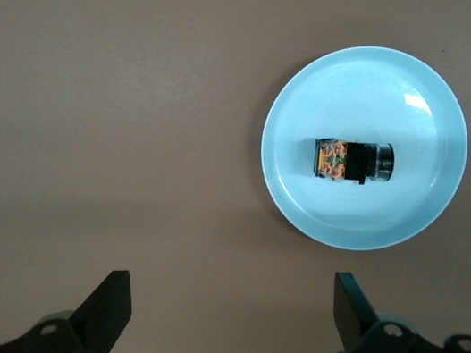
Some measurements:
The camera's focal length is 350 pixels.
wrist-cam fingertip alignment to the switch seen at (353, 161) - right 3.8 in; up 1.9 in
depth of the switch seen at (353, 161) - 11.8 in
